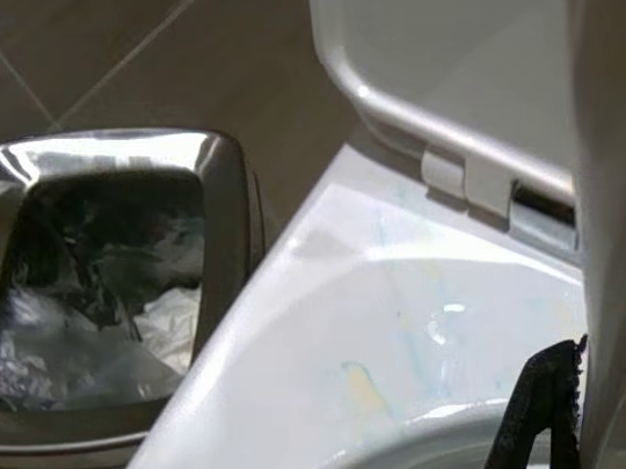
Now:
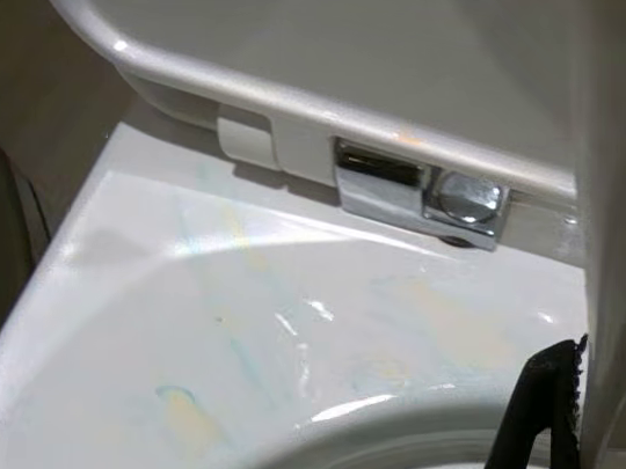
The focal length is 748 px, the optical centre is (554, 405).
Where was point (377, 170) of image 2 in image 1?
[545, 209]
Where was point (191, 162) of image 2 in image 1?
[395, 183]
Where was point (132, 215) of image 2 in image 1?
[345, 222]
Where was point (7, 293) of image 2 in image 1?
[228, 265]
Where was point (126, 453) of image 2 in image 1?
[313, 410]
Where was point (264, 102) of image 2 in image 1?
[464, 145]
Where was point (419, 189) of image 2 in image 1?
[575, 229]
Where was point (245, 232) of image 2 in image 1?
[429, 245]
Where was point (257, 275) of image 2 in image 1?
[434, 282]
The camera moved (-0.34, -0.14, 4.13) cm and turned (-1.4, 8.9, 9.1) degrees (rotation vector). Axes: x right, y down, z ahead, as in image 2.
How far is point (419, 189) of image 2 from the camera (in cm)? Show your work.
Match in image 1: (575, 229)
Lens distortion: small
With the camera's turn undone = (575, 229) rotated by (1.4, -8.9, -9.1) degrees = (428, 216)
Shift in y = 216 − 189 = 27 px
Pixels from centre = 216 − 405 = -189 px
Depth = (focal length × move down − pixels from centre × move ahead) / shift = (748 × (-0.14) − (-189) × 4.13) / 27 = (-104.72 − (-780.57)) / 27 = 675.85 / 27 = 25.0 cm
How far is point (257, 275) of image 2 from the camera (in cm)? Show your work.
Match in image 1: (434, 282)
Lens distortion: small
With the camera's turn undone = (434, 282) rotated by (1.4, -8.9, -9.1) degrees = (290, 289)
Shift in x = 290 − 257 = 33 px
Pixels from centre = 290 − 554 = -264 px
Depth = (focal length × move right − pixels from centre × move ahead) / shift = (748 × (-0.34) − (-264) × 4.13) / 33 = (-254.32 − (-1090.32)) / 33 = 836 / 33 = 25.3 cm
